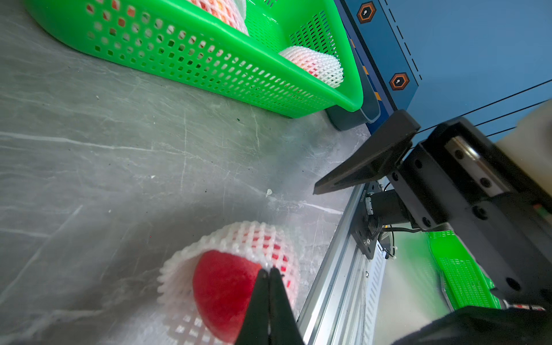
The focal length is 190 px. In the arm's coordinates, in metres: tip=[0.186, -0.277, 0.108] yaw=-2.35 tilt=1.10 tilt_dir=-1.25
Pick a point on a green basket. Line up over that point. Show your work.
Green basket: at (162, 37)
Where the gripper would land: (194, 274)
Error right in the image ≈ -0.072 m
Error up in the image ≈ 0.144 m
Image right, in the arm's axes = (cos(yaw), sin(yaw)) = (cos(-2.35), sin(-2.35)) = (-0.703, -0.711)
Image up, in the arm's axes = (-sin(yaw), cos(yaw)) = (0.711, -0.703)
Move = error right * image right + error up * image up = -0.072 * (-0.703, -0.711) + 0.144 * (0.711, -0.703) = (0.153, -0.050) m
New position = tip + move = (0.186, -0.277) + (0.153, -0.050) = (0.339, -0.327) m
Length of the move = sqrt(0.153^2 + (-0.050)^2) = 0.161 m
Lined up before moving (within 0.02 m)? 0.161 >= 0.02, so no
